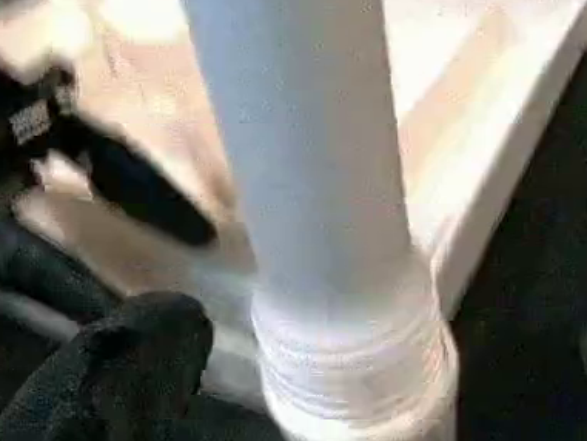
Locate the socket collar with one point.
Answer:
(358, 381)

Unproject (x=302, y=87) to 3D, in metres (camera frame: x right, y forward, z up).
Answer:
(0.002, 0.117, 0.025)

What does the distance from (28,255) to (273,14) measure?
141 mm

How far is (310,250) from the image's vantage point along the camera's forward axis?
0.136m

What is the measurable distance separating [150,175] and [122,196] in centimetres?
1.6

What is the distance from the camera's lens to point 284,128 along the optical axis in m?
0.121

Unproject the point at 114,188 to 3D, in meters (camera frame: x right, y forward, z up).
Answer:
(-0.073, 0.260, 0.012)

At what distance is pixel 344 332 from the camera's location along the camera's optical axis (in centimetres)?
14.7

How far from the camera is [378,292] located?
146mm

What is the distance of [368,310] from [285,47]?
66 millimetres

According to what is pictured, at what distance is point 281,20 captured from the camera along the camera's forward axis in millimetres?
110

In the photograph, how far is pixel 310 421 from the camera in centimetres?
15.9

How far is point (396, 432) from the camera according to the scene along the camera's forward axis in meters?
0.153

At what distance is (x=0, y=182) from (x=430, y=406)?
17.2 centimetres

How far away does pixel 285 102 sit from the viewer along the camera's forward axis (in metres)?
0.118
